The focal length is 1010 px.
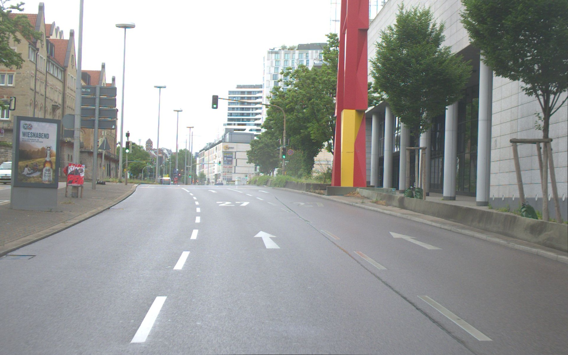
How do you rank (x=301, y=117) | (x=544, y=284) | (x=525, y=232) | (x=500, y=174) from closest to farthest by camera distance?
(x=544, y=284), (x=525, y=232), (x=500, y=174), (x=301, y=117)

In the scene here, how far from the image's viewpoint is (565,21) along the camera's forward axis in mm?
20513

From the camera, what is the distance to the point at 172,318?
1016 cm

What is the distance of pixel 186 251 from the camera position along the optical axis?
18.0 meters

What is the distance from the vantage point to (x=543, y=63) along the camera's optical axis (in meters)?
20.8

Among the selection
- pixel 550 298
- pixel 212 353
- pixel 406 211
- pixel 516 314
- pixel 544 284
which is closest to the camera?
pixel 212 353

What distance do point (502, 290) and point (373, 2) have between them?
3891 cm

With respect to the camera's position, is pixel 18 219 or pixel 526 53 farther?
pixel 18 219

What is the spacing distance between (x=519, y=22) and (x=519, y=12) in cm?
24

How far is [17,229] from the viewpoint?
2095 cm

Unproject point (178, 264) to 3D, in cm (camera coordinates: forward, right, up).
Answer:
(1542, -158, -137)

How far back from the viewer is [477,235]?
73.3ft

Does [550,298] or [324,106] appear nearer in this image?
[550,298]

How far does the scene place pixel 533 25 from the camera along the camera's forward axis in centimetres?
2052

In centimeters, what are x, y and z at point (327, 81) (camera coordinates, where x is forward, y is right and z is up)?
(6537, 292, 589)

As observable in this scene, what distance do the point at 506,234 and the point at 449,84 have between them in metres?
15.8

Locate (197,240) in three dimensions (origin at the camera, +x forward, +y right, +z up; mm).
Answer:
(20318, -1690, -1332)

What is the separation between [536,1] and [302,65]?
45.7 meters

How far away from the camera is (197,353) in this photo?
825 centimetres

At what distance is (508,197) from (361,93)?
1192cm

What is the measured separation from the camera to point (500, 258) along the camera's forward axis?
17125mm

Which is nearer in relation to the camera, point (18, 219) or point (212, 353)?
point (212, 353)

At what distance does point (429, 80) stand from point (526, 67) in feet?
49.9
